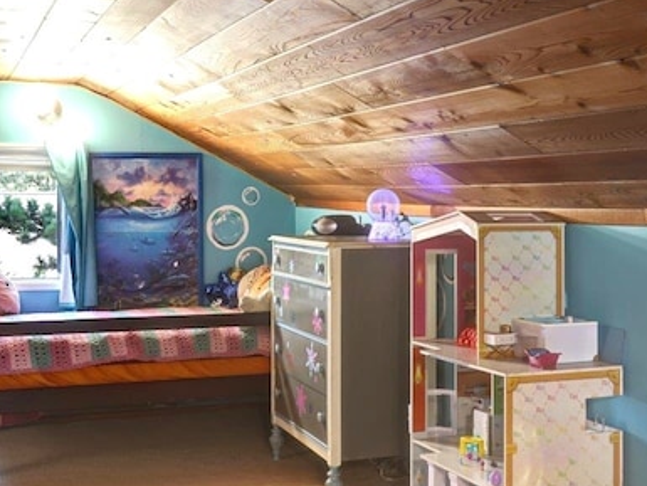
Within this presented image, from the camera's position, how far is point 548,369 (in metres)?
3.23

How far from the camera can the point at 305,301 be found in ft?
15.5

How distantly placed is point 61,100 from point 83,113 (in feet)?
0.48

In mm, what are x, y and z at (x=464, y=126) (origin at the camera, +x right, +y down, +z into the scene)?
(440, -361, 3228)

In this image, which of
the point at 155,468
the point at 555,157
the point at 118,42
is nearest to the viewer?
the point at 555,157

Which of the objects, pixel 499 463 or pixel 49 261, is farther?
pixel 49 261

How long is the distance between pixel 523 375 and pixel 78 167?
11.9 feet

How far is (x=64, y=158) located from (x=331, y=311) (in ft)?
7.84

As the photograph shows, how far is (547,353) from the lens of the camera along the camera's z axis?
3.23m

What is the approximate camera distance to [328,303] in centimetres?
439

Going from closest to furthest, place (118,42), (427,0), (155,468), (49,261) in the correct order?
(427,0) < (118,42) < (155,468) < (49,261)

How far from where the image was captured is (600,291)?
11.2 feet

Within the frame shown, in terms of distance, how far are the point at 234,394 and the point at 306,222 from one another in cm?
131

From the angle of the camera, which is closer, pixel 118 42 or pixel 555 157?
pixel 555 157

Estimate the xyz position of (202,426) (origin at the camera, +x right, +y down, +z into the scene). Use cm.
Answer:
(-67, 101, 584)

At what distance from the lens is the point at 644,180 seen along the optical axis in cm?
285

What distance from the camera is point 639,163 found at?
2.75m

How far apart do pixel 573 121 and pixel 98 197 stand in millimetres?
3975

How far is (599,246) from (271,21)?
129 cm

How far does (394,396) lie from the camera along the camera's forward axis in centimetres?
451

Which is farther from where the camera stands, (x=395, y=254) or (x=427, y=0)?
(x=395, y=254)

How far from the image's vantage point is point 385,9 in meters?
2.61

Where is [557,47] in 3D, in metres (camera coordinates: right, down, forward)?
(0.53, -0.45, 2.35)
